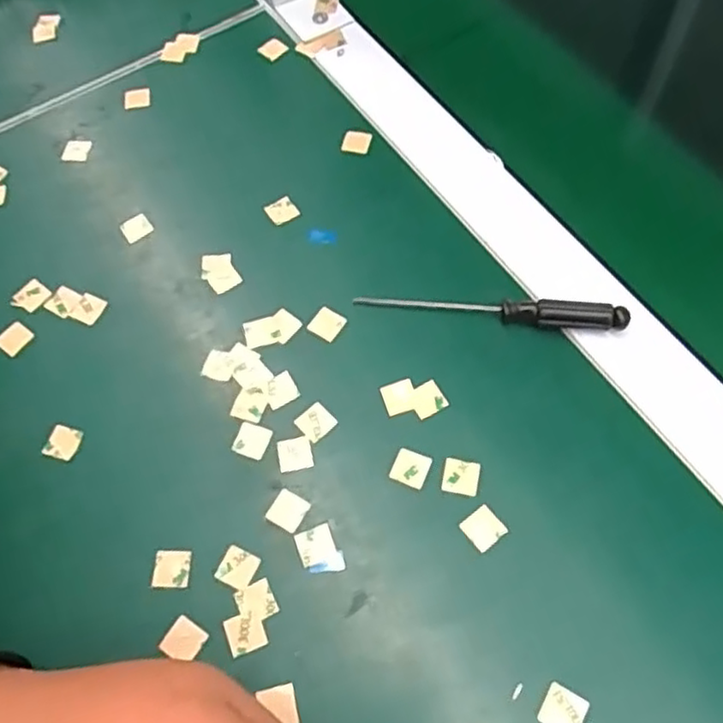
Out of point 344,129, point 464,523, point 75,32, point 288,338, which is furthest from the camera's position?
point 75,32

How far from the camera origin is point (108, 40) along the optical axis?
18.17 inches

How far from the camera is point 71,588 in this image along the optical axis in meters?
0.30

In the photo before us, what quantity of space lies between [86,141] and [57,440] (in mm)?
195

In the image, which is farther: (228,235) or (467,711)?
(228,235)

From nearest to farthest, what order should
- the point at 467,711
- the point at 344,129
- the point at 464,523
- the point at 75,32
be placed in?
the point at 467,711, the point at 464,523, the point at 344,129, the point at 75,32

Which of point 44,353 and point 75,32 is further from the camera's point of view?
point 75,32

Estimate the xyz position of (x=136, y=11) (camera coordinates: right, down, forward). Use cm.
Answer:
(-15.4, -23.9, 47.0)

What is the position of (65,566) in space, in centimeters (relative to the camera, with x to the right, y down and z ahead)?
(-13.0, 9.0, 30.3)

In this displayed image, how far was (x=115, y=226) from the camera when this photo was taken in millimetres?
387

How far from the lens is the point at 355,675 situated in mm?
277

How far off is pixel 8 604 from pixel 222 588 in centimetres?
9.0

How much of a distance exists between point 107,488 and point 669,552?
0.820 ft

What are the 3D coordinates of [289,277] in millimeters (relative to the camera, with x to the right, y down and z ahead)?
(-38, -45, 365)

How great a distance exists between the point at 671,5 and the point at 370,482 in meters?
0.67

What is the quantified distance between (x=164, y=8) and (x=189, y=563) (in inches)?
14.73

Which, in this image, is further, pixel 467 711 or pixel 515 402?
pixel 515 402

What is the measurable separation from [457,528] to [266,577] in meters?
0.09

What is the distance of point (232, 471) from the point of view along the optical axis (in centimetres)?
32.0

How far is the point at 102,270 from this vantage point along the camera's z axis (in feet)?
1.23

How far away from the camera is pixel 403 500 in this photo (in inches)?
12.14

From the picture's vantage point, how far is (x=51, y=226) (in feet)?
1.29

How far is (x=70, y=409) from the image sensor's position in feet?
1.11
